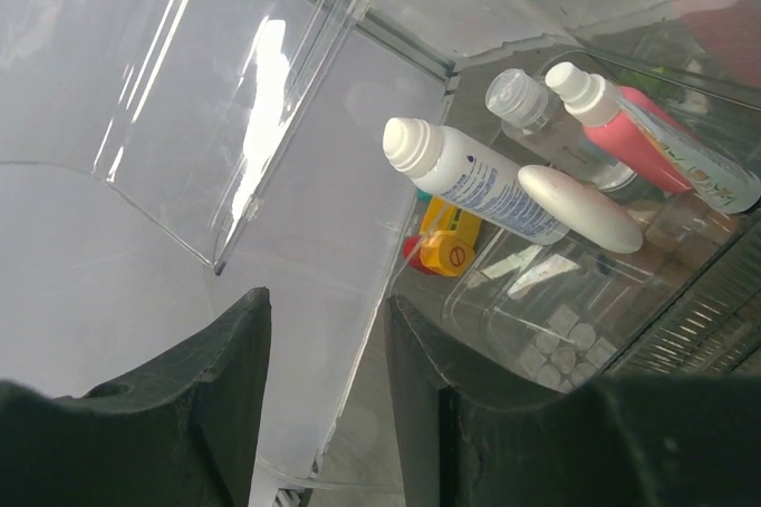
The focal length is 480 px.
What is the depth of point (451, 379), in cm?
7.9
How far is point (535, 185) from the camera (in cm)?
26.1
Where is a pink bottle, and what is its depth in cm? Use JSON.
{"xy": [583, 89], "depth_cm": 23.3}
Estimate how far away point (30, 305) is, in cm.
57.1
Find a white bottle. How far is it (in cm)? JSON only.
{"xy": [454, 167], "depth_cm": 28.9}
